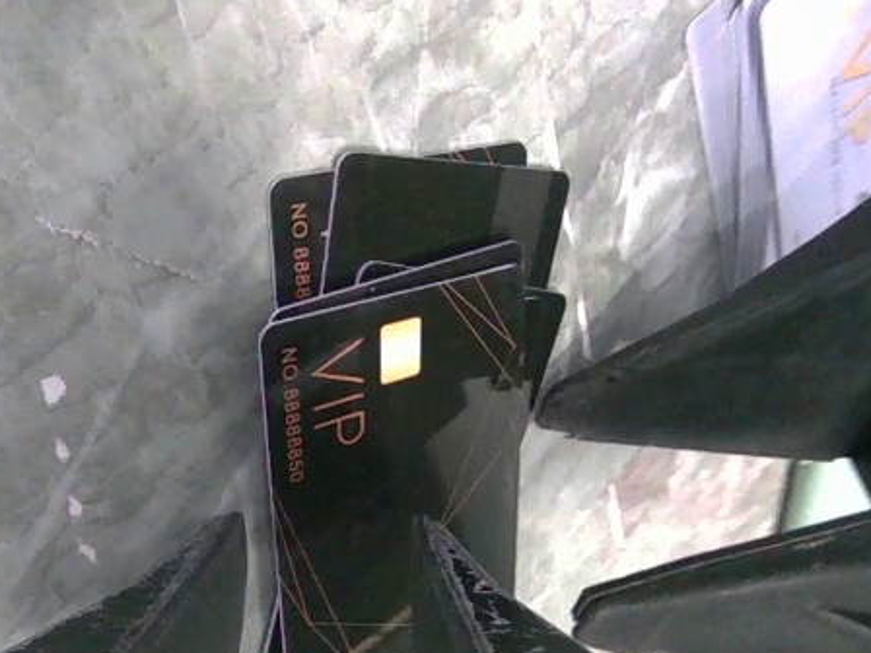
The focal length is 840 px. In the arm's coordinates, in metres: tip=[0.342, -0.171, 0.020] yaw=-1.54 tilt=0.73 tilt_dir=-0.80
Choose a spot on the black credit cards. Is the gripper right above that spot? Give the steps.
Black credit cards: at (383, 451)
Where the gripper would land: (314, 525)
Gap right in the picture ≈ 0.014 m
Gap up in the picture ≈ 0.012 m
Picture right, in the arm's axes = (cos(yaw), sin(yaw)) = (cos(-1.54), sin(-1.54)) = (0.031, -1.000)
Picture up, in the arm's axes = (-sin(yaw), cos(yaw)) = (1.000, 0.031)
Move = gap right · picture right + gap up · picture up = 0.014 · (0.031, -1.000) + 0.012 · (1.000, 0.031) = (0.012, -0.014) m
New position = tip + move = (0.342, -0.171) + (0.012, -0.014) = (0.354, -0.185) m
Distance to move = √(0.012² + (-0.014)²) = 0.018 m
Lined up (within 0.02 m)? 0.018 < 0.02, so yes
